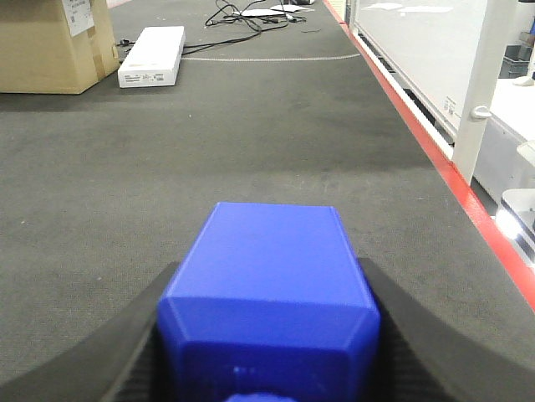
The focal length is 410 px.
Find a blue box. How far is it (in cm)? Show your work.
Pixel: (269, 314)
Endpoints: (159, 302), (375, 302)
Span in the image = 375 − 159 = 216 px
True span ≈ 4.6 cm
Depth = focal length × true span ÷ span in the image = 410 × 4.6 ÷ 216 = 8.7 cm
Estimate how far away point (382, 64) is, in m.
1.276
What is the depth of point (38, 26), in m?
0.960
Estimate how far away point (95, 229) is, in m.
0.556
